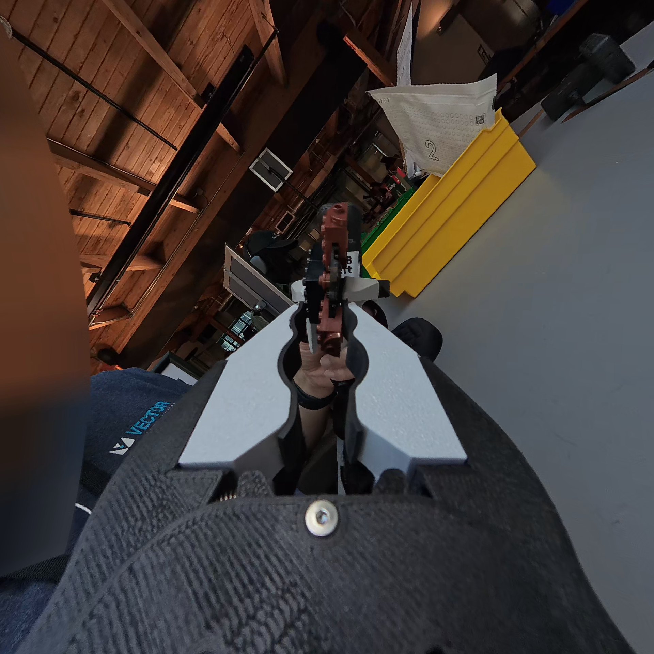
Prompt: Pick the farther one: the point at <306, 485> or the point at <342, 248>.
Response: the point at <306, 485>

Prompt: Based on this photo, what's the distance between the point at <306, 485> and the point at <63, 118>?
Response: approximately 367.5 cm

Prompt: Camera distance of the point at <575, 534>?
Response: approximately 11.9 cm

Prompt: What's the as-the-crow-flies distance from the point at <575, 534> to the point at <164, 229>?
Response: approximately 593.3 cm

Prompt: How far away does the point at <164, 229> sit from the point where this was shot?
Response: approximately 489.5 cm

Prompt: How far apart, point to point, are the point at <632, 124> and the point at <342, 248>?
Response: approximately 38.9 cm

